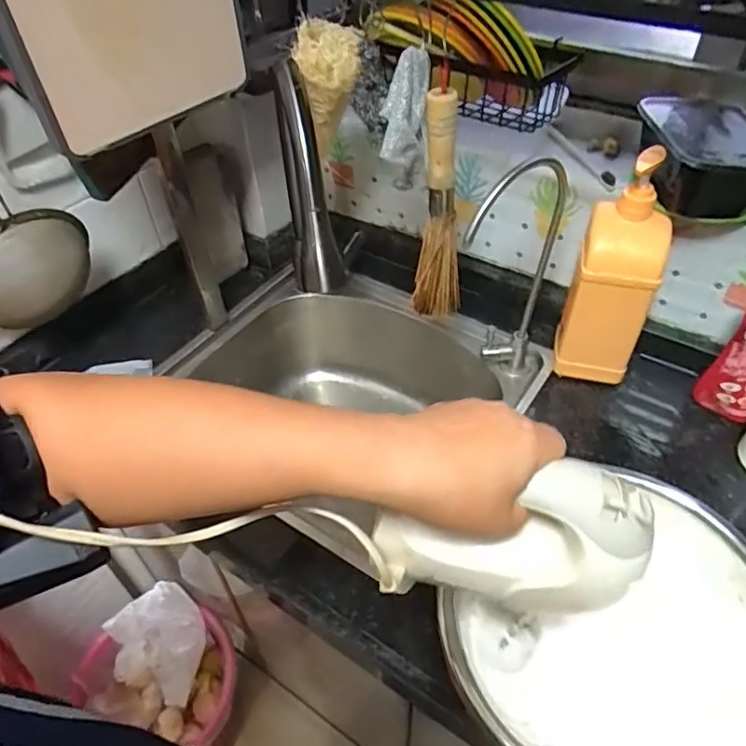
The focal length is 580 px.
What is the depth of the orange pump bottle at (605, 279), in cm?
67.1
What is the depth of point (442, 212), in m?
0.600
